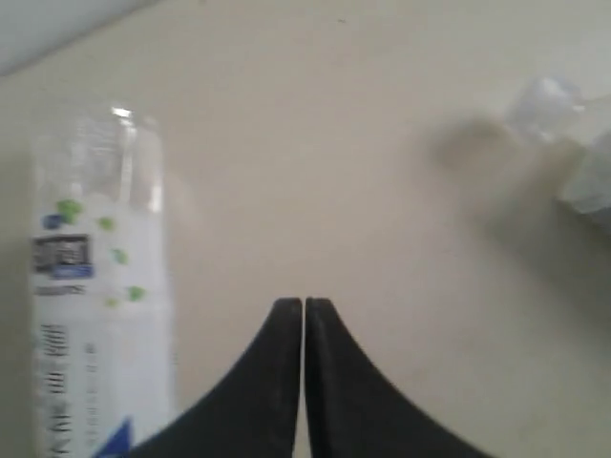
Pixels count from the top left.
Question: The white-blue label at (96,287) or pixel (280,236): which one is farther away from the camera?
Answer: Pixel (280,236).

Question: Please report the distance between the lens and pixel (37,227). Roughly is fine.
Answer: ~22 cm.

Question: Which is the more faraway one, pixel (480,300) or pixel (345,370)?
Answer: Pixel (480,300).

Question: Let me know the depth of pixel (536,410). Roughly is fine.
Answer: ~27 cm.

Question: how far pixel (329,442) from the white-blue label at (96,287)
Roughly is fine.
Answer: ~17 cm.

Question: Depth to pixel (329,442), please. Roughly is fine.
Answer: ~6 cm.

